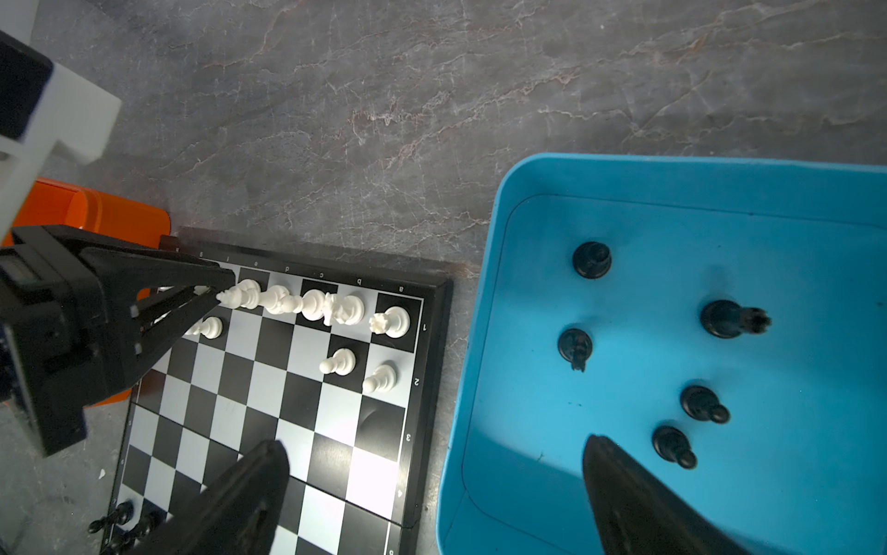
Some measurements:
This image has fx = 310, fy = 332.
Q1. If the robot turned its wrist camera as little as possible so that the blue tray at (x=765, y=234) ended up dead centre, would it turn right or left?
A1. Right

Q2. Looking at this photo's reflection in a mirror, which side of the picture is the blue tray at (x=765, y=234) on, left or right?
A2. Left

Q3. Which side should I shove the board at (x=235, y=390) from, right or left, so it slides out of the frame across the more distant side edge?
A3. Left

